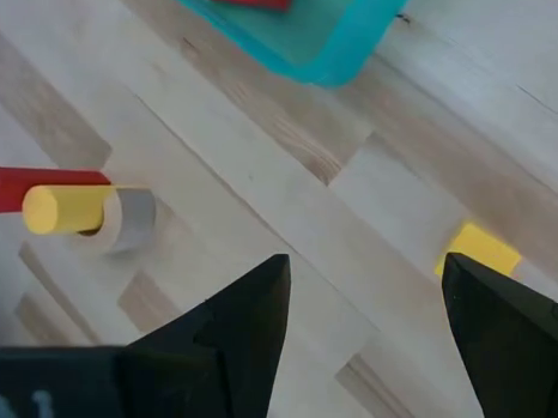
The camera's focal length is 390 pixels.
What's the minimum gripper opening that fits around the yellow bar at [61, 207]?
2.9 cm

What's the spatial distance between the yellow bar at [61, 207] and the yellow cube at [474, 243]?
23.9 cm

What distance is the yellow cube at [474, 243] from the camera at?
20.8 cm

